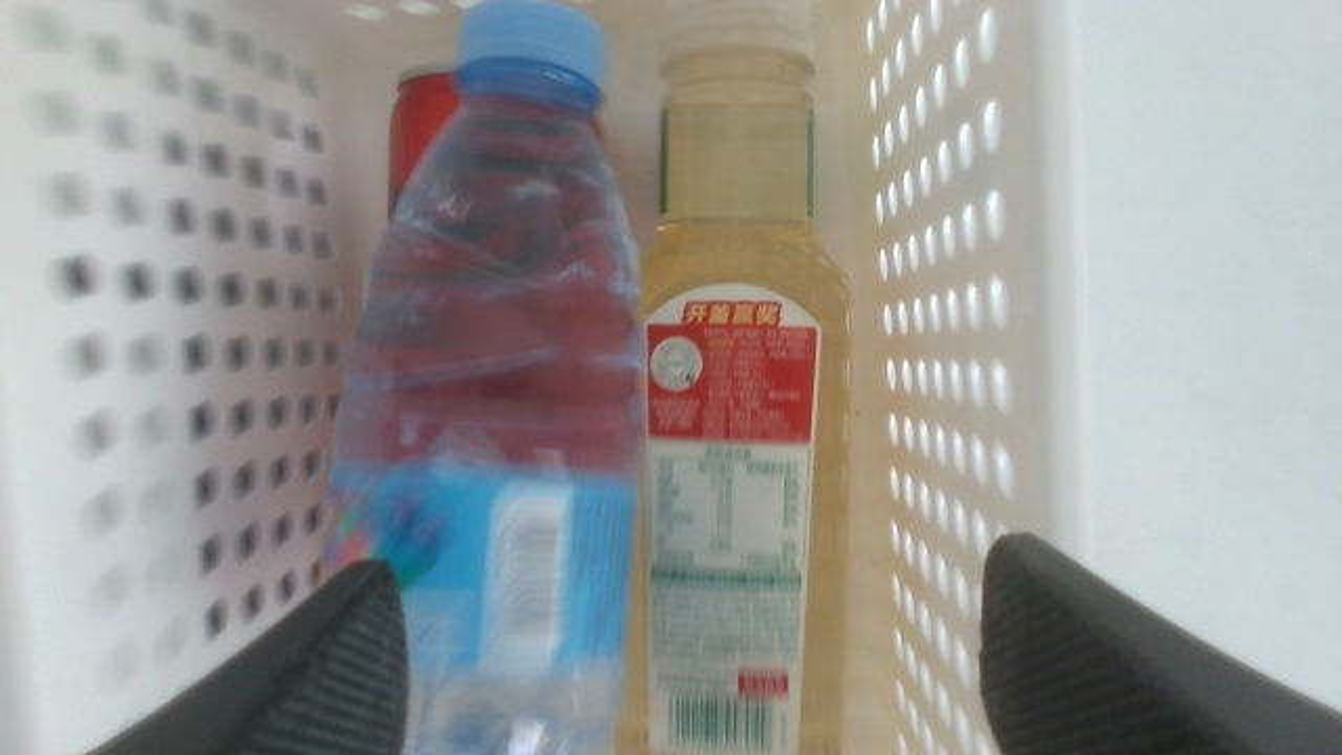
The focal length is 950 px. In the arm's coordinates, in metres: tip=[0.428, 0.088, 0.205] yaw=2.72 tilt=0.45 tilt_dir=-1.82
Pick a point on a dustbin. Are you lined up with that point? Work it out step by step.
Dustbin: at (955, 315)
Where the gripper would land: (736, 524)
Gap right in the image ~ 0.053 m
Gap up in the image ~ 0.047 m
Image right, in the arm's axes = (cos(yaw), sin(yaw)) = (cos(2.72), sin(2.72)) = (-0.912, 0.409)
Image up, in the arm's axes = (-sin(yaw), cos(yaw)) = (-0.409, -0.912)
Move = gap right * image right + gap up * image up = 0.053 * (-0.912, 0.409) + 0.047 * (-0.409, -0.912) = (-0.068, -0.021) m
Goal = tip + move = (0.428, 0.088) + (-0.068, -0.021) = (0.360, 0.067) m
Distance to move = sqrt((-0.068)**2 + (-0.021)**2) = 0.071 m
Lined up (within 0.02 m)? 0.071 >= 0.02, so no
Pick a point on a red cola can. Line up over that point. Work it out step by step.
Red cola can: at (430, 126)
Where the gripper would land: (736, 524)
Gap right in the image ~ -0.066 m
Gap up in the image ~ 0.096 m
Image right, in the arm's axes = (cos(yaw), sin(yaw)) = (cos(2.72), sin(2.72)) = (-0.912, 0.409)
Image up, in the arm's axes = (-sin(yaw), cos(yaw)) = (-0.409, -0.912)
Move = gap right * image right + gap up * image up = -0.066 * (-0.912, 0.409) + 0.096 * (-0.409, -0.912) = (0.021, -0.115) m
Goal = tip + move = (0.428, 0.088) + (0.021, -0.115) = (0.449, -0.027) m
Distance to move = sqrt(0.021**2 + (-0.115)**2) = 0.117 m
Lined up before moving (within 0.02 m)? 0.117 >= 0.02, so no
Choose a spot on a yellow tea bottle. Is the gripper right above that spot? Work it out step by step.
Yellow tea bottle: at (739, 420)
Where the gripper would land: (736, 524)
Gap right in the image ~ 0.002 m
Gap up in the image ~ 0.025 m
Image right, in the arm's axes = (cos(yaw), sin(yaw)) = (cos(2.72), sin(2.72)) = (-0.912, 0.409)
Image up, in the arm's axes = (-sin(yaw), cos(yaw)) = (-0.409, -0.912)
Move = gap right * image right + gap up * image up = 0.002 * (-0.912, 0.409) + 0.025 * (-0.409, -0.912) = (-0.012, -0.022) m
Goal = tip + move = (0.428, 0.088) + (-0.012, -0.022) = (0.416, 0.066) m
Distance to move = sqrt((-0.012)**2 + (-0.022)**2) = 0.025 m
Lined up (within 0.02 m)? 0.025 >= 0.02, so no
